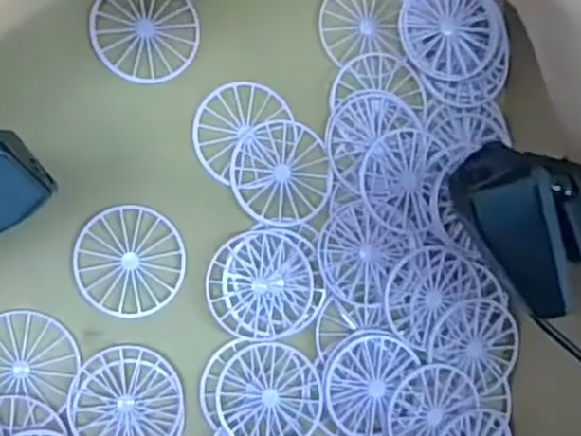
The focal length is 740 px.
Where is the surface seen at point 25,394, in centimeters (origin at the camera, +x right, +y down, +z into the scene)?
(-11.6, 7.7, 31.1)

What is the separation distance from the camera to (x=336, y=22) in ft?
1.239

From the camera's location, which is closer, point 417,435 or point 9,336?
point 9,336

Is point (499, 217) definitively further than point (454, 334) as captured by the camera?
No

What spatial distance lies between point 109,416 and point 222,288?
77mm

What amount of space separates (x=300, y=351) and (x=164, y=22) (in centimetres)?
16.8

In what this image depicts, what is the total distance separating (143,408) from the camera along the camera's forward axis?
326 millimetres

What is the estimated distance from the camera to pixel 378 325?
36.3 cm

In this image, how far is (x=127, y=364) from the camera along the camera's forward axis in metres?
0.325

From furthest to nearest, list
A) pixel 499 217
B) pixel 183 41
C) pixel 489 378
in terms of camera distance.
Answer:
pixel 489 378 > pixel 183 41 > pixel 499 217

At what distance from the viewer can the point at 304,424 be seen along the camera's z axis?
348 mm

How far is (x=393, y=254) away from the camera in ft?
1.206

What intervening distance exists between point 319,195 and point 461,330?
96 millimetres

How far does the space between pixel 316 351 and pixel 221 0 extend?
0.187m

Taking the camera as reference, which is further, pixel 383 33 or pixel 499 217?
pixel 383 33

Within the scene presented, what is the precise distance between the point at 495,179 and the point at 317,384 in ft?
0.444

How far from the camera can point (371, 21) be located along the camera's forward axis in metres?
0.379

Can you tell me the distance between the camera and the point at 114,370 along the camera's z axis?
323 mm

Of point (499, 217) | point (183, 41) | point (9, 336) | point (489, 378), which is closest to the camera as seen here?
point (499, 217)

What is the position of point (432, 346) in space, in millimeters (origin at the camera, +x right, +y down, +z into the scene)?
(69, 63, 367)

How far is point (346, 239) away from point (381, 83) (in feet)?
0.262

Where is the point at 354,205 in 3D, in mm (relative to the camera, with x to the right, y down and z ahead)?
(31, -6, 362)

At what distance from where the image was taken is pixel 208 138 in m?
0.348
